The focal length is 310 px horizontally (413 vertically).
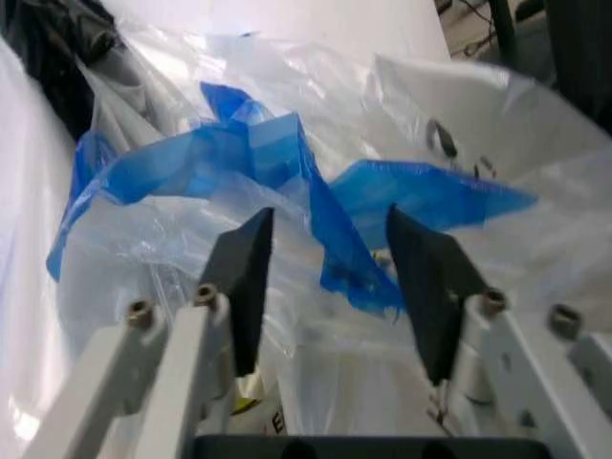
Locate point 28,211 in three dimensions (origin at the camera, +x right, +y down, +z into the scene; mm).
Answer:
(-178, -10, 198)

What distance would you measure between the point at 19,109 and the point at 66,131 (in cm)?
3.2

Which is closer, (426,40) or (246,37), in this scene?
(246,37)

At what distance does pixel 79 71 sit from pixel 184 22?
0.097m

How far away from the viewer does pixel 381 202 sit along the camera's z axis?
0.141m

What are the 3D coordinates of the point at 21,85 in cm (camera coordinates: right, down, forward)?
(-18.0, -7.0, 19.6)

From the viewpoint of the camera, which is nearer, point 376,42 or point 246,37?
point 246,37

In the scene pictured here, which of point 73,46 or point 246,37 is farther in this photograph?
point 246,37

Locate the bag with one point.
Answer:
(288, 200)

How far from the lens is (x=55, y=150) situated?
20.0 cm

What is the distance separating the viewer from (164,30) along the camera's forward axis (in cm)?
25.0

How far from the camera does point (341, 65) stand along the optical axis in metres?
0.350

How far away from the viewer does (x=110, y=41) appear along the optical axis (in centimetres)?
20.0

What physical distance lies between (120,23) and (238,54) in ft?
0.325

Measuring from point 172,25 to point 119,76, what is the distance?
69 millimetres

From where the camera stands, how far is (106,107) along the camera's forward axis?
0.203m

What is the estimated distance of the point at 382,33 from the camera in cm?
42.0

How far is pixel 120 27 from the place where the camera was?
0.749 ft
